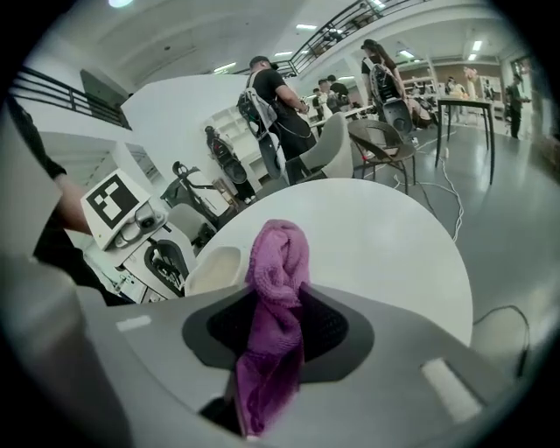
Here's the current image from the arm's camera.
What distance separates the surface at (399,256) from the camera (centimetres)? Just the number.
11.5

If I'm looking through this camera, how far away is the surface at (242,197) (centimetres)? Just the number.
264.3

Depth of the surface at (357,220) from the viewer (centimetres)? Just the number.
18.5

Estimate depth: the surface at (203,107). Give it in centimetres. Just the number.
207.3

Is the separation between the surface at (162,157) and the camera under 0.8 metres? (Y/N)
N

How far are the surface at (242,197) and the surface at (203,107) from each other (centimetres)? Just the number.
219.8

